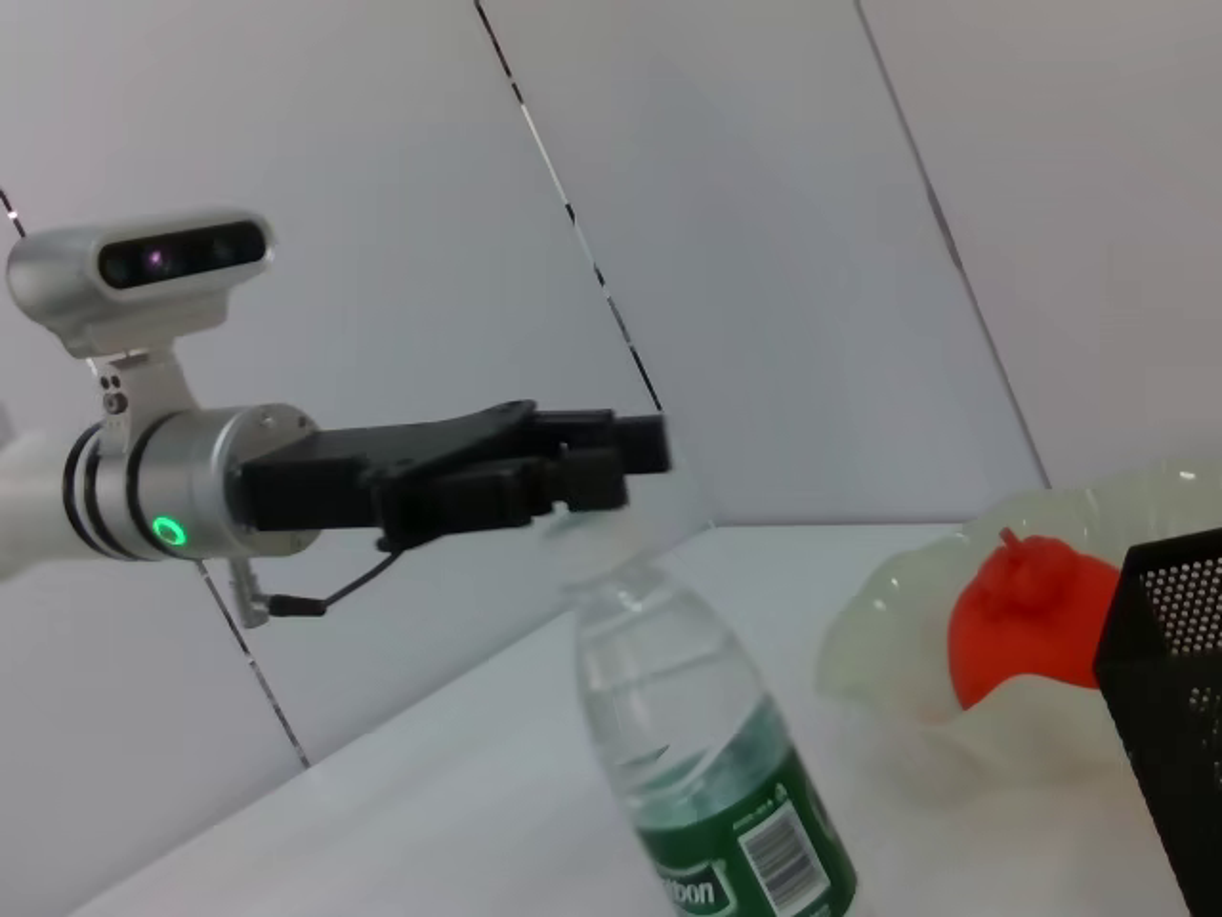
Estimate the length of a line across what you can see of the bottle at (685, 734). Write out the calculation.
Actual span ≈ 5.8 cm
Edge pixels: (605, 772), (769, 695)
Span in the image = √((769 - 605)² + (772 - 695)²) = 181 px
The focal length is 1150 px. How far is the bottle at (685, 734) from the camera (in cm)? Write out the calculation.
Distance = focal length × actual span / span in the image = 1150 × 5.8 / 181 = 36.9 cm
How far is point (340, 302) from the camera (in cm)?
91.7
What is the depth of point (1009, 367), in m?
0.671
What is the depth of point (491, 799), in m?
0.674
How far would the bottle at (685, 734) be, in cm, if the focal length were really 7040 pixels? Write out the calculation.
Distance = focal length × actual span / span in the image = 7040 × 5.8 / 181 = 225.6 cm
